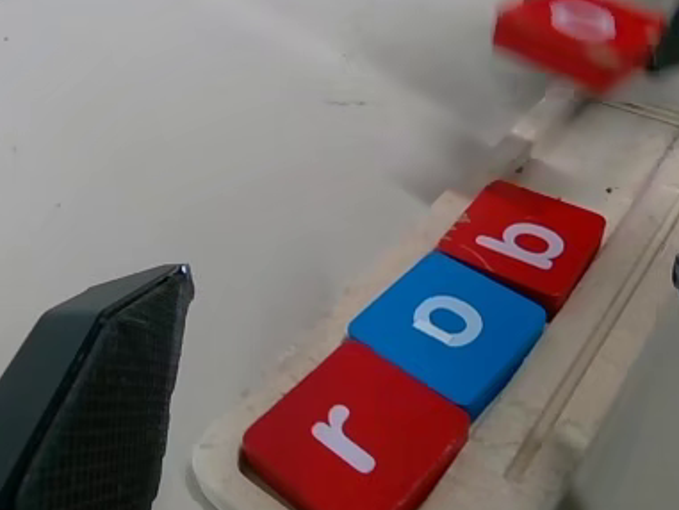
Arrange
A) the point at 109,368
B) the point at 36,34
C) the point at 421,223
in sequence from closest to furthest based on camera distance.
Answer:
the point at 109,368 < the point at 421,223 < the point at 36,34

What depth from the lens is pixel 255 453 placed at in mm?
128

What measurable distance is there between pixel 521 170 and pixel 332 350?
3.23 inches

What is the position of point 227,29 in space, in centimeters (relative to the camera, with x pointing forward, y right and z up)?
(27.3, -4.3, 8.7)

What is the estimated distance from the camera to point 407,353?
14.0cm

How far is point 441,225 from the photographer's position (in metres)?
0.179

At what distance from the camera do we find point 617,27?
0.154 metres

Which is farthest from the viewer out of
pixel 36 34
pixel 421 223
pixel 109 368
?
pixel 36 34

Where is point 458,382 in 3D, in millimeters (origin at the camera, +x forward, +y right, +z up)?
(134, 23, -24)

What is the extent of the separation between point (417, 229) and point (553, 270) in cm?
3.8

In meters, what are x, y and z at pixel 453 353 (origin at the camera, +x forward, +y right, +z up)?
(0.139, 0.023, -0.020)

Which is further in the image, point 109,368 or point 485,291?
point 485,291

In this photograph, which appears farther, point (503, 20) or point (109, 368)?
point (503, 20)

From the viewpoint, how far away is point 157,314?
9.3 centimetres

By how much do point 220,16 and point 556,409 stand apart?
21.2cm

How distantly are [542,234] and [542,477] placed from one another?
0.061 meters

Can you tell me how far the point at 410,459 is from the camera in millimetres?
123

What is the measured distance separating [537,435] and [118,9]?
24.6cm

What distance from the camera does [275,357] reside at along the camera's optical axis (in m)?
0.153

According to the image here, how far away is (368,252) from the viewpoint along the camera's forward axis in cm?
17.6

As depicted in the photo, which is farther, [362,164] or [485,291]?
[362,164]

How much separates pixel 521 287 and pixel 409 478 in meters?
0.053

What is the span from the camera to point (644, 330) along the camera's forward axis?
0.492 ft
